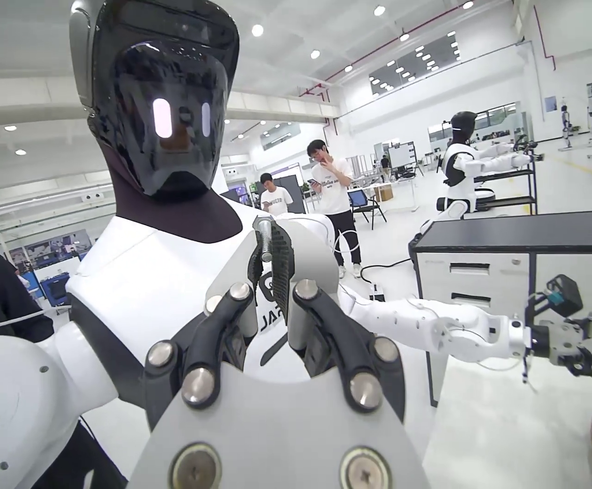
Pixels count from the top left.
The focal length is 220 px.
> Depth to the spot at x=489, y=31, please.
408 centimeters
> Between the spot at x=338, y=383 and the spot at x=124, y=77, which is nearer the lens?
The spot at x=338, y=383
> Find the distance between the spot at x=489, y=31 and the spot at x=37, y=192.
1001 centimeters
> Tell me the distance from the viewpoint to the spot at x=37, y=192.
419 centimeters
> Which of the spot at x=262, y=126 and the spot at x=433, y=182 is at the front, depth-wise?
The spot at x=433, y=182
